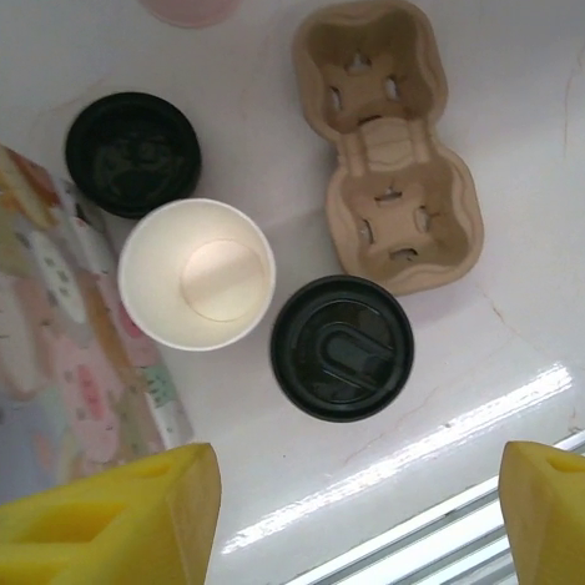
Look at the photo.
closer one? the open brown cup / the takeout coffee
the takeout coffee
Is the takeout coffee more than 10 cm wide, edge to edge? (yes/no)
no
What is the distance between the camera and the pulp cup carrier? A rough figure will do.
roughly 35 cm
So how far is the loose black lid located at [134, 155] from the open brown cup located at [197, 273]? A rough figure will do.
roughly 10 cm
